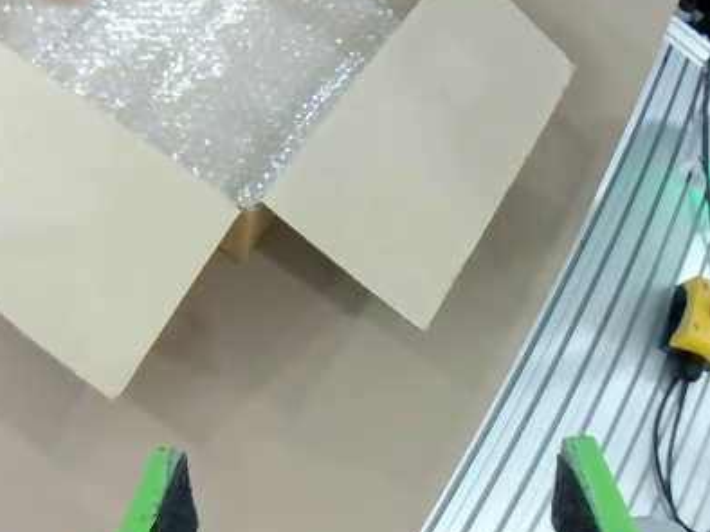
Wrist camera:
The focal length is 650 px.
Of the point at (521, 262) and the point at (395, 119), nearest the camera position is the point at (395, 119).
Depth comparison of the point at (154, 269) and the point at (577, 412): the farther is the point at (577, 412).
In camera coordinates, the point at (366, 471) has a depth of 425 millimetres.
